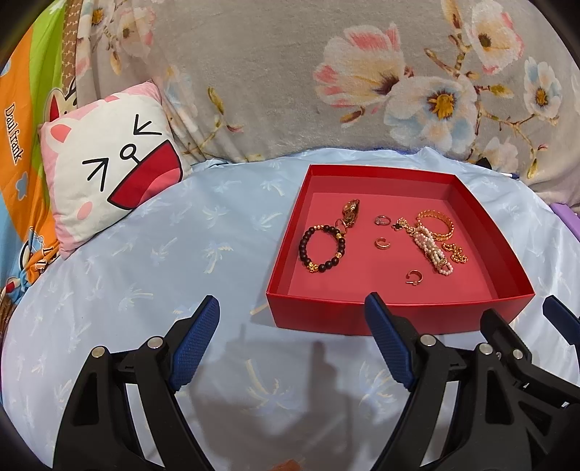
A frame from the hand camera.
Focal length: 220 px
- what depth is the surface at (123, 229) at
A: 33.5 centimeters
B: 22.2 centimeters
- A
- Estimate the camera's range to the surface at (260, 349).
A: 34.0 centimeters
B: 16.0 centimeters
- B
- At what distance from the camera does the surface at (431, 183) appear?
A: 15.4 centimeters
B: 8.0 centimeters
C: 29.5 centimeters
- C
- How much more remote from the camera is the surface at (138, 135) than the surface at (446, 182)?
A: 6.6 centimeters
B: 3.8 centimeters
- A
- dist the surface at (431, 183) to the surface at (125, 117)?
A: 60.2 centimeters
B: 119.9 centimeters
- A
